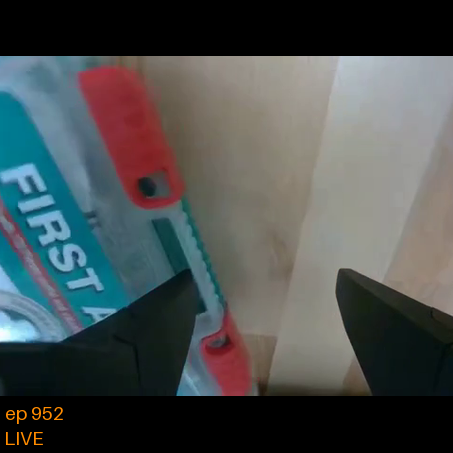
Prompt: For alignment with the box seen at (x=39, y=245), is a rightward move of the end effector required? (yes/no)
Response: No.

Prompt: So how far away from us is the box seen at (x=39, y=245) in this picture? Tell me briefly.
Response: Somewhere near 0.086 m.

